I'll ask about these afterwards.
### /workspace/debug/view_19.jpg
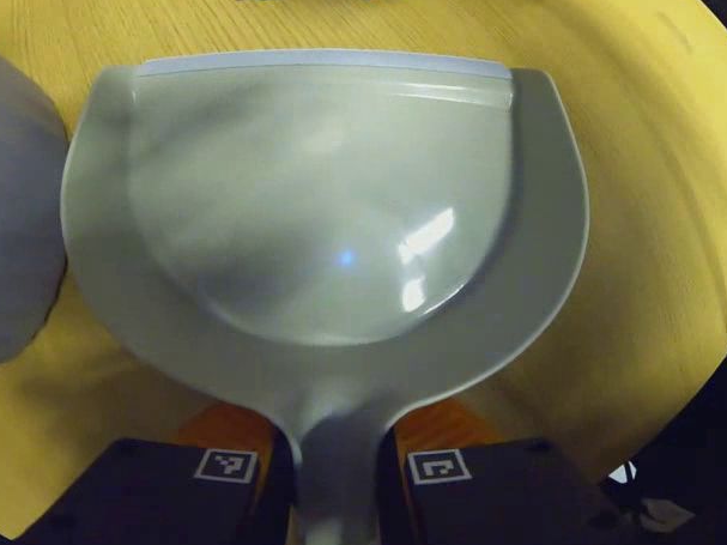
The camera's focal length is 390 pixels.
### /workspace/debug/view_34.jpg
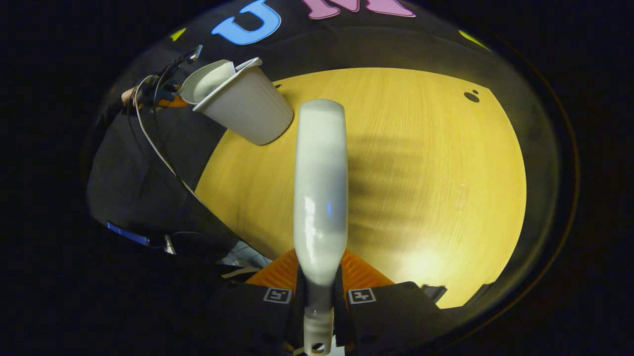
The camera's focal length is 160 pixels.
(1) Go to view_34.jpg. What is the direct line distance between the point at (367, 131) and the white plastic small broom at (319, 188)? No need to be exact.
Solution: roughly 29 centimeters
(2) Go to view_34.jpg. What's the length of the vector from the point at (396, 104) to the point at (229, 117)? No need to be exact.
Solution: roughly 41 centimeters
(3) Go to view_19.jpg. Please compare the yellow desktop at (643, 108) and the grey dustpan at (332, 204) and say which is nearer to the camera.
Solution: the grey dustpan
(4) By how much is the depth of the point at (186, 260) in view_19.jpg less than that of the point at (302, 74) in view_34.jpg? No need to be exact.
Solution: 43 centimeters
